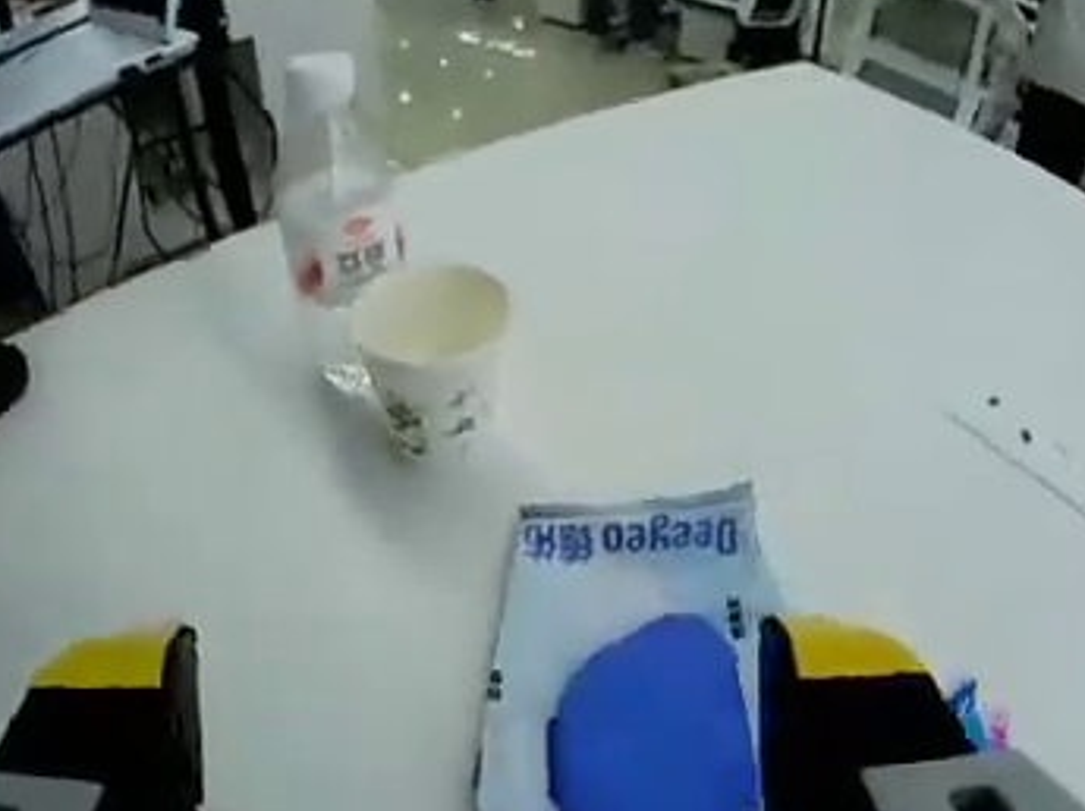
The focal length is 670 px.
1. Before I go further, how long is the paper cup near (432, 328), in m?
roughly 0.083 m
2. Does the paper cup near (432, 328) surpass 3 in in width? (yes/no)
no
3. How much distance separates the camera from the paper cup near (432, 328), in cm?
roughly 28.7 cm
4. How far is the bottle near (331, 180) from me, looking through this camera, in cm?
roughly 28.3 cm
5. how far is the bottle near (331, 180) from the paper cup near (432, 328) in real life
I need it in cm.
roughly 7.9 cm
